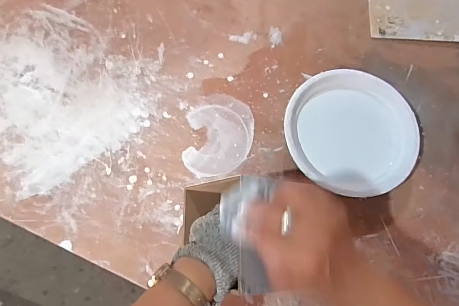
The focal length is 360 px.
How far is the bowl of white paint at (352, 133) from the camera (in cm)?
49.6
